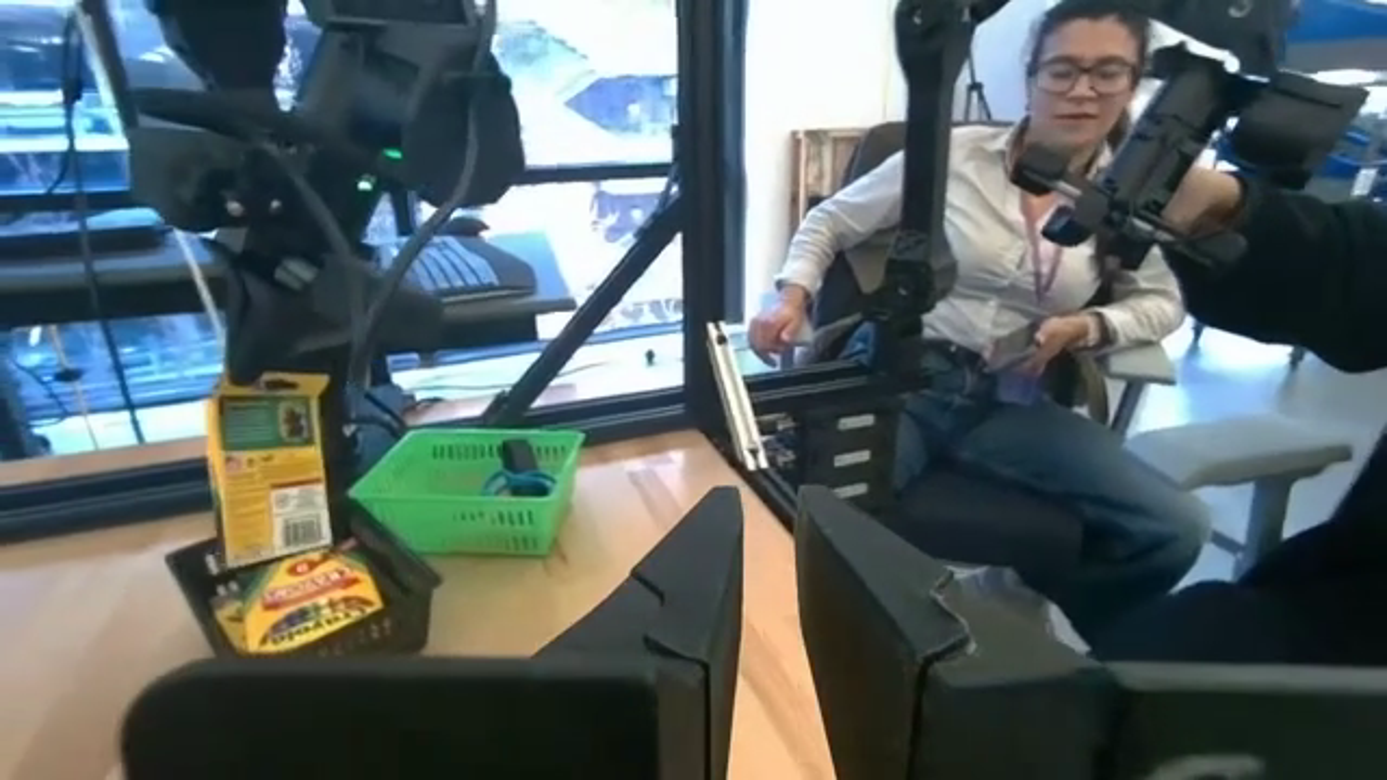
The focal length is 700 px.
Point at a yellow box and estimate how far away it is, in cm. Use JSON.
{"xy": [267, 469], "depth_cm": 41.5}
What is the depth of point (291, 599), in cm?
41.3
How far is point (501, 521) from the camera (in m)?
0.51
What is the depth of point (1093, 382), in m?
1.14
